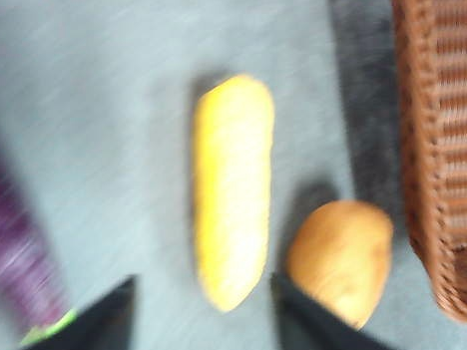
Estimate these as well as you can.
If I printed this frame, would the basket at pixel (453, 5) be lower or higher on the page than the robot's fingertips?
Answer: higher
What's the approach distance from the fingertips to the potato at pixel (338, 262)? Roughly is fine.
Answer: roughly 5 inches
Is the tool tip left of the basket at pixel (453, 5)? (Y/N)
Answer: Y
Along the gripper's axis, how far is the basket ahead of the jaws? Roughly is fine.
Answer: roughly 12 inches
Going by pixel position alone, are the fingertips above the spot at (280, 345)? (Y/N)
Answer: Y
